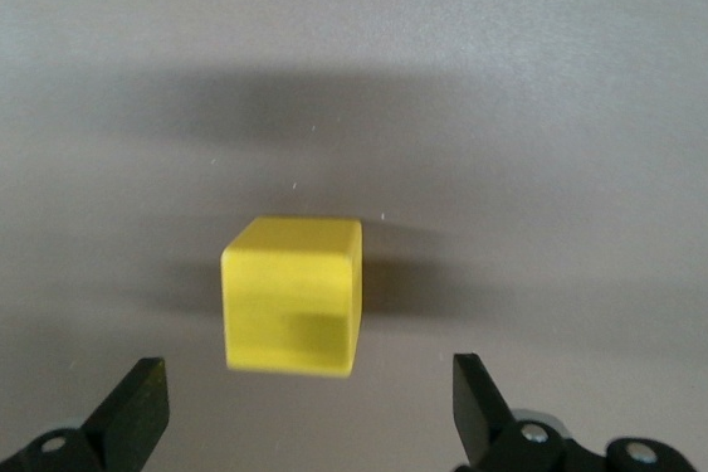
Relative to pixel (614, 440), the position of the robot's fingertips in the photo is higher.
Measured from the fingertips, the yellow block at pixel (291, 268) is 4 cm away.
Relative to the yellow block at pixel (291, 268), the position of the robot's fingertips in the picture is lower.
